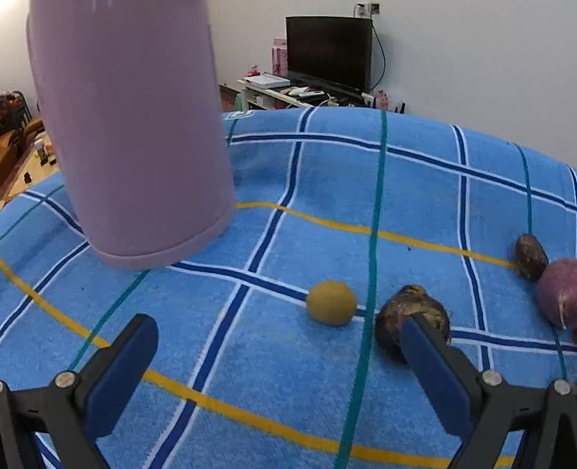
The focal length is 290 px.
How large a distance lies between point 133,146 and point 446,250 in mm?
229

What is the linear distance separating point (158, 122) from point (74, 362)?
0.493 ft

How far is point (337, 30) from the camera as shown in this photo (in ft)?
4.578

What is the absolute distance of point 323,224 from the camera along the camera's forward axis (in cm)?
22.6

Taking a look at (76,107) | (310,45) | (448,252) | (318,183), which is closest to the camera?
(76,107)

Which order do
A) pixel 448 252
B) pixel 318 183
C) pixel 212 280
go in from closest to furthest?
pixel 212 280, pixel 448 252, pixel 318 183

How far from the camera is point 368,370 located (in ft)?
0.443

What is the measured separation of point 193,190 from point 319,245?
0.309 ft

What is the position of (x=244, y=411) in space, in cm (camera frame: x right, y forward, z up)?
(-2.0, 11.8, -8.3)

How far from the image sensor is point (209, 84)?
17.0 cm

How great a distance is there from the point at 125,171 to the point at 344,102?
1556mm

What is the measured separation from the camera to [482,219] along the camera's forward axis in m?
0.215

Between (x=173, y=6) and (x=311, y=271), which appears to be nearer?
(x=173, y=6)

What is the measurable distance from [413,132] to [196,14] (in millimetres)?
209

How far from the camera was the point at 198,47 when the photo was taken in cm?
14.3

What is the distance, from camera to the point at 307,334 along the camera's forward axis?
152 mm

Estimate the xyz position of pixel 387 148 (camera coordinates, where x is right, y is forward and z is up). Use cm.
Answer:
(8.8, 24.2, 7.6)

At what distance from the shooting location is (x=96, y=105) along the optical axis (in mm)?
122

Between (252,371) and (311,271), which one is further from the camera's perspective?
(311,271)

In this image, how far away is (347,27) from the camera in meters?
1.328

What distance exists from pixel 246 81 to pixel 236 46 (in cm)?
113.8

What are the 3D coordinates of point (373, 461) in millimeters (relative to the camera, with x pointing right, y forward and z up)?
(39, 99, -103)

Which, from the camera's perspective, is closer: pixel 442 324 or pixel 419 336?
pixel 419 336
